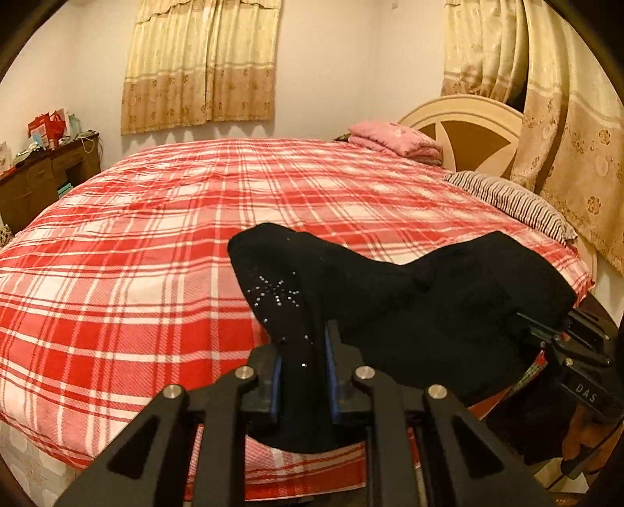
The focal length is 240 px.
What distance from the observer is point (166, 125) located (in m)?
1.698

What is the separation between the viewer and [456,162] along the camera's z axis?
3.928 feet

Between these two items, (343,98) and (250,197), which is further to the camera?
(343,98)

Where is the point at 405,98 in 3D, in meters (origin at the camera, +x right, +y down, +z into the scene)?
(0.871, -1.451, 1.561)

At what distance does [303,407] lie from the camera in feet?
0.285

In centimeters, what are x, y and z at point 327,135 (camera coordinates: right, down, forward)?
(23.6, -137.3, 223.9)

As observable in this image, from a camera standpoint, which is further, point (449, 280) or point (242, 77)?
point (242, 77)

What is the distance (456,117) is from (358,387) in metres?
1.703

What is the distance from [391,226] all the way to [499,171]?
1.123 meters

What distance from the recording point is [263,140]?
124.0 centimetres

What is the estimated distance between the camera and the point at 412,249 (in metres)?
0.344

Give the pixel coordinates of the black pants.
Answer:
[410, 312]

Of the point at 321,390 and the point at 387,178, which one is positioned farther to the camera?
the point at 387,178

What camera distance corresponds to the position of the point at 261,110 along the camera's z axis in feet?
6.239

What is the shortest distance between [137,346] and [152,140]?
247.8cm

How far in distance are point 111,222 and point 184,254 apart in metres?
0.217

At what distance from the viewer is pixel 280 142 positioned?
3.899 ft

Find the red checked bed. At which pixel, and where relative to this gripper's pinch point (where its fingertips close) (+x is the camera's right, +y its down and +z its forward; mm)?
(137,254), offset (-231, -51, 140)

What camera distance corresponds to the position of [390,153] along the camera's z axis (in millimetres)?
1196
